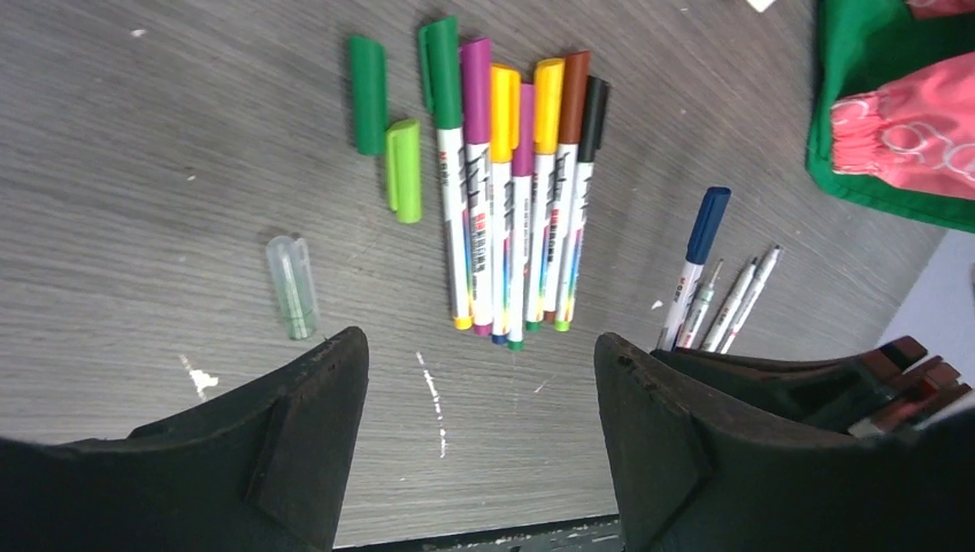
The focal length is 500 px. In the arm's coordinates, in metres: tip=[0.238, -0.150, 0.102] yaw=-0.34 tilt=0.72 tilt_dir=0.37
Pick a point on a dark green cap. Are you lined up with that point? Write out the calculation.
Dark green cap: pixel (367, 54)
Spot straight below the gripper: (368, 250)
Offset right in the picture ≈ 0.002 m
Offset up in the picture ≈ 0.078 m
Picture right, in the arm's axes = (cos(yaw), sin(yaw)) = (cos(-0.34), sin(-0.34)) = (0.943, -0.333)
Picture up, in the arm's axes = (-sin(yaw), cos(yaw)) = (0.333, 0.943)
Move = offset right × picture right + offset up × picture up = 0.002 × (0.943, -0.333) + 0.078 × (0.333, 0.943) = (0.028, 0.073) m
Target = tip + move = (0.238, -0.150) + (0.028, 0.073) = (0.266, -0.077) m
Length of the move = √(0.028² + 0.073²) = 0.078 m
Lined up (within 0.02 m)? 0.078 ≥ 0.02, so no
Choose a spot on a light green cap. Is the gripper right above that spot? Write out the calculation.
Light green cap: pixel (404, 194)
Spot straight below the gripper: (368, 250)
Offset right in the picture ≈ 0.013 m
Offset up in the picture ≈ 0.025 m
Picture right, in the arm's axes = (cos(yaw), sin(yaw)) = (cos(-0.34), sin(-0.34)) = (0.943, -0.333)
Picture up, in the arm's axes = (-sin(yaw), cos(yaw)) = (0.333, 0.943)
Move = offset right × picture right + offset up × picture up = 0.013 × (0.943, -0.333) + 0.025 × (0.333, 0.943) = (0.021, 0.019) m
Target = tip + move = (0.238, -0.150) + (0.021, 0.019) = (0.259, -0.131) m
Length of the move = √(0.021² + 0.019²) = 0.028 m
Lined up (within 0.02 m)? 0.028 ≥ 0.02, so no
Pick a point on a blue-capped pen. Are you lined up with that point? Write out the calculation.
Blue-capped pen: pixel (668, 336)
Spot straight below the gripper: (368, 250)
Offset right in the picture ≈ 0.154 m
Offset up in the picture ≈ -0.070 m
Picture right, in the arm's axes = (cos(yaw), sin(yaw)) = (cos(-0.34), sin(-0.34)) = (0.943, -0.333)
Picture up, in the arm's axes = (-sin(yaw), cos(yaw)) = (0.333, 0.943)
Move = offset right × picture right + offset up × picture up = 0.154 × (0.943, -0.333) + (-0.070) × (0.333, 0.943) = (0.122, -0.117) m
Target = tip + move = (0.238, -0.150) + (0.122, -0.117) = (0.360, -0.267) m
Length of the move = √(0.122² + (-0.117)²) = 0.169 m
Lined up (within 0.02 m)? 0.169 ≥ 0.02, so no
